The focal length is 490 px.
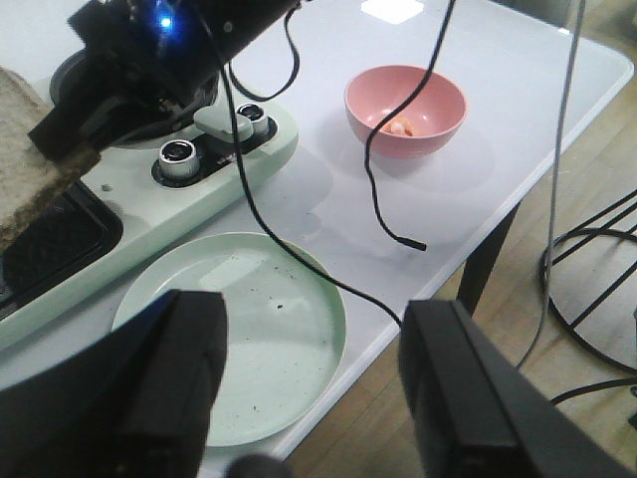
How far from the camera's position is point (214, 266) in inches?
17.54

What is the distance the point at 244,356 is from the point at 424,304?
0.309 meters

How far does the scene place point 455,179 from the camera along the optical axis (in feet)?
1.782

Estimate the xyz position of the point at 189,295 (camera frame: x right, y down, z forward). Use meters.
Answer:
(-0.029, 0.018, 0.110)

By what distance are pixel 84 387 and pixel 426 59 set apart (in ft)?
2.301

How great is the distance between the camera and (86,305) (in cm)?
41.8

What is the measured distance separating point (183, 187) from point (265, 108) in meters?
0.137

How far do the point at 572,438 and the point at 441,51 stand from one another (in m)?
0.716

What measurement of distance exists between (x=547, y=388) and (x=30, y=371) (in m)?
1.230

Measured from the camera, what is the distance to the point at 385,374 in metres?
1.220

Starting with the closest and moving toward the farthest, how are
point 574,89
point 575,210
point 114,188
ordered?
point 114,188 < point 574,89 < point 575,210

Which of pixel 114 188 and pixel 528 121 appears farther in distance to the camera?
pixel 528 121

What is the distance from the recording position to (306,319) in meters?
0.415

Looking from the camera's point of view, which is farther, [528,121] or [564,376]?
[564,376]

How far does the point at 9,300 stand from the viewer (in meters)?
0.356

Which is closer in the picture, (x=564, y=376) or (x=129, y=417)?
(x=129, y=417)

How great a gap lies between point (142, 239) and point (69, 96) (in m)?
0.148

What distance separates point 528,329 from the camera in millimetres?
1364

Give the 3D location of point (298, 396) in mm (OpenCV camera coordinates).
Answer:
(-16, 136, 371)

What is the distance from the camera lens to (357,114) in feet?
1.847

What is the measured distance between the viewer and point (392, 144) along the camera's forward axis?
508 millimetres

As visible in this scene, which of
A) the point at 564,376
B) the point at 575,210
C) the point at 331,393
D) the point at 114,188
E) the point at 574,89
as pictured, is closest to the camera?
the point at 331,393

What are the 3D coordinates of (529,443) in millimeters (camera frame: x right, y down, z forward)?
(30, 32, 70)
